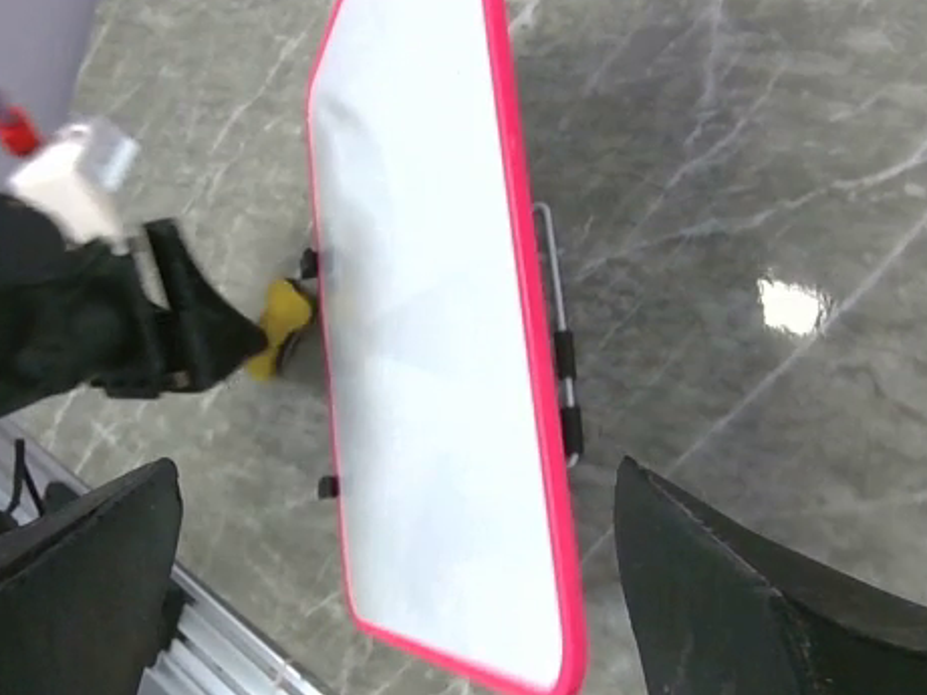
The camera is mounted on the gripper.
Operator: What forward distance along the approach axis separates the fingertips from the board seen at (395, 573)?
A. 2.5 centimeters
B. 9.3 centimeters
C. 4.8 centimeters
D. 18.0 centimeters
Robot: B
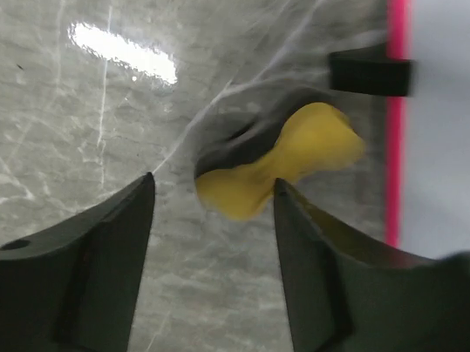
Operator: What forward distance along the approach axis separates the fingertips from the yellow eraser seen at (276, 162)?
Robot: 1.0 centimeters
